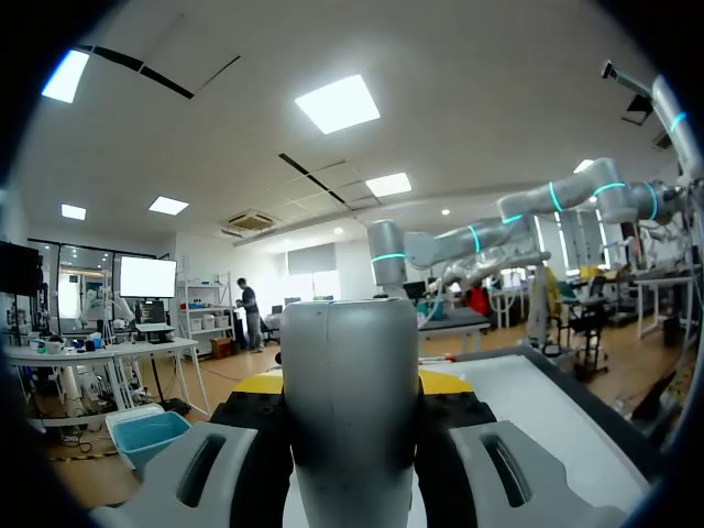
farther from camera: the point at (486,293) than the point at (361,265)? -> no
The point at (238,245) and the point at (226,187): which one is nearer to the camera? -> point at (226,187)
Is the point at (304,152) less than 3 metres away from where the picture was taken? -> yes
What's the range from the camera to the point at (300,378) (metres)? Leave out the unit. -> 0.07
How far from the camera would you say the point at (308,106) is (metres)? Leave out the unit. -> 1.56
